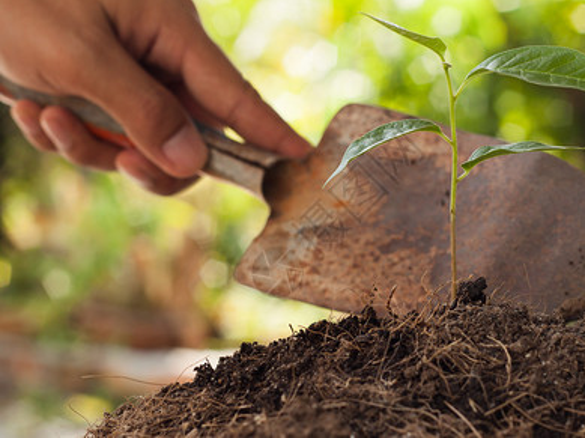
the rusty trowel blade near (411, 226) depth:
457 millimetres
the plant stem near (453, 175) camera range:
336 millimetres
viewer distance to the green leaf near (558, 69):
332 millimetres
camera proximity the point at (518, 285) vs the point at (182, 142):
the point at (518, 285)
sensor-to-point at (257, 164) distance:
497 millimetres
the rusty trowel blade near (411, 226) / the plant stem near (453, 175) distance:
122 millimetres
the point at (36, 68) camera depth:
482 millimetres
